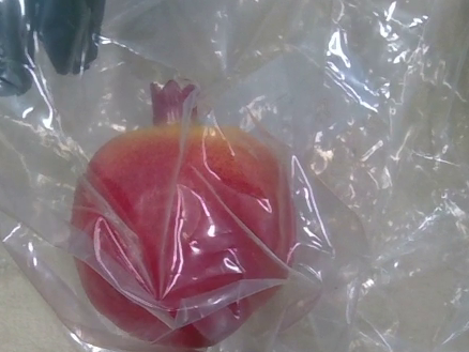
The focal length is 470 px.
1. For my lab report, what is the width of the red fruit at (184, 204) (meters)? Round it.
~0.06 meters
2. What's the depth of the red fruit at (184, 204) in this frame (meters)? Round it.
~0.12 meters
